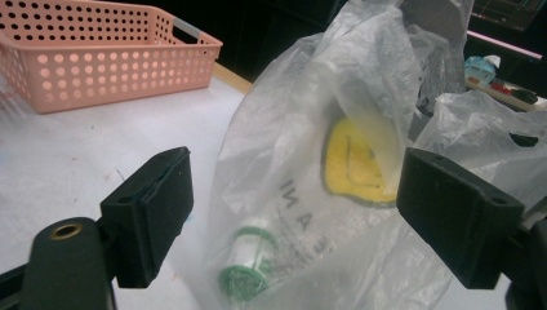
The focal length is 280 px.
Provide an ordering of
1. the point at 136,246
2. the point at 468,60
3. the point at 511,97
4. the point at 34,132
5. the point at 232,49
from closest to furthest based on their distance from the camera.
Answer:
1. the point at 136,246
2. the point at 34,132
3. the point at 511,97
4. the point at 468,60
5. the point at 232,49

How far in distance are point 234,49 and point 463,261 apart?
158.7 centimetres

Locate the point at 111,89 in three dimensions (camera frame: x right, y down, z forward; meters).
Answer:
(-0.218, -0.088, 0.377)

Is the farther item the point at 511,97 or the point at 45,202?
the point at 511,97

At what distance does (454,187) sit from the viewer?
7.6 centimetres

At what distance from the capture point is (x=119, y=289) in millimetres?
201

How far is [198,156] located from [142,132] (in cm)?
8.1

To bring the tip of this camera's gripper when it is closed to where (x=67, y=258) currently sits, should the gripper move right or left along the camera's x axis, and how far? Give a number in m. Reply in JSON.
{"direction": "left", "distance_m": 0.048}

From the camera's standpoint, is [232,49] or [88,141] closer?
[88,141]

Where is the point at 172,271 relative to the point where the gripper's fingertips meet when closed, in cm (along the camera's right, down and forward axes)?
(-8.9, 8.7, 11.0)

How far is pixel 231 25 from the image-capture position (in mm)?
1478

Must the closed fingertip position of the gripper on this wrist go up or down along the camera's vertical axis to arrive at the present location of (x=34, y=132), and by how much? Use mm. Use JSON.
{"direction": "up", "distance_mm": 31}

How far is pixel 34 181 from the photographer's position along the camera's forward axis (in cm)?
25.5

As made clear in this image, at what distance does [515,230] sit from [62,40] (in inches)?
24.23

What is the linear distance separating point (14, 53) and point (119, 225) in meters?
0.353

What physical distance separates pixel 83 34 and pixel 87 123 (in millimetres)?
249

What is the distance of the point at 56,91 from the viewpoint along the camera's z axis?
1.076 feet

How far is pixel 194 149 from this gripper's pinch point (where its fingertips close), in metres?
0.271

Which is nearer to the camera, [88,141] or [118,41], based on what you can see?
[88,141]

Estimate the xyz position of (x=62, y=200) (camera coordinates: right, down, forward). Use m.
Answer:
(-0.187, 0.041, 0.247)

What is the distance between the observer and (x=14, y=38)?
16.90 inches

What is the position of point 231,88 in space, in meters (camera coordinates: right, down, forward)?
(-0.081, -0.129, 0.547)

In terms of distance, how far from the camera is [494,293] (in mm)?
305

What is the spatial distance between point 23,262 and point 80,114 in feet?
0.696

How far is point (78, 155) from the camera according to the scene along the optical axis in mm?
296

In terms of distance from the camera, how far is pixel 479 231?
0.222 feet

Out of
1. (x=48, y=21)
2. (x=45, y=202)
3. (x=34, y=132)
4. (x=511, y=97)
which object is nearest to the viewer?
(x=45, y=202)
